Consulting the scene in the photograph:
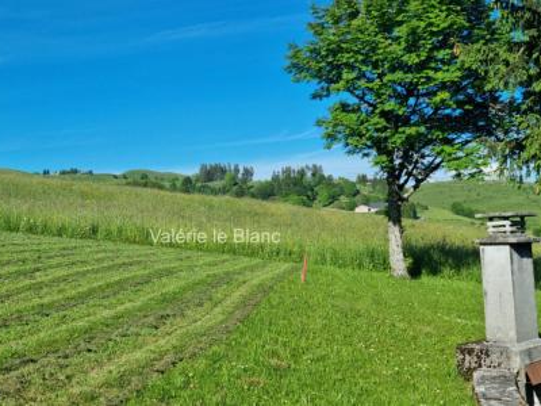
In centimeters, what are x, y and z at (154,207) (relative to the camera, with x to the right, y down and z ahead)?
(-931, 39, 4229)

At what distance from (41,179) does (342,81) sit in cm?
4945

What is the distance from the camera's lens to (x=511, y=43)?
56.1ft

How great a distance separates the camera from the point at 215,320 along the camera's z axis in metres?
10.9

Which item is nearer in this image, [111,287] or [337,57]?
[111,287]

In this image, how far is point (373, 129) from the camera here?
71.5 ft

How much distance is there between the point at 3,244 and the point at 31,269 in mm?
5058

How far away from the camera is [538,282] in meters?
25.2

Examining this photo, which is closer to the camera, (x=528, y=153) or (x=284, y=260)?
(x=528, y=153)

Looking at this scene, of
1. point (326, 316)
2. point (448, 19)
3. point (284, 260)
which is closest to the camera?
point (326, 316)

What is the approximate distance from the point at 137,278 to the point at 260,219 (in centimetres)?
2986

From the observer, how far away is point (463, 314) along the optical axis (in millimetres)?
15203

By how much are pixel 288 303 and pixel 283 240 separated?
44.8ft

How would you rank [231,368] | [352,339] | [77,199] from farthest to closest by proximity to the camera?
[77,199], [352,339], [231,368]

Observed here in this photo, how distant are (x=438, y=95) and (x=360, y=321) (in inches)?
440

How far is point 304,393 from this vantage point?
23.8ft

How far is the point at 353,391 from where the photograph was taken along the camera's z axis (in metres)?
7.55

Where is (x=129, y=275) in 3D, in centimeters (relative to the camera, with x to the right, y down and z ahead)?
(-408, 209, 1511)

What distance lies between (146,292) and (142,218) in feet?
60.5

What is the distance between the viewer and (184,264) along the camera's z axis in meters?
19.1

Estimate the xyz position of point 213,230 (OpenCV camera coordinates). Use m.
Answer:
(-3.19, 1.53, 29.21)

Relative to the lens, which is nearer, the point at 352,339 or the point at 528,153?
the point at 352,339

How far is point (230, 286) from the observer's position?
50.5 ft
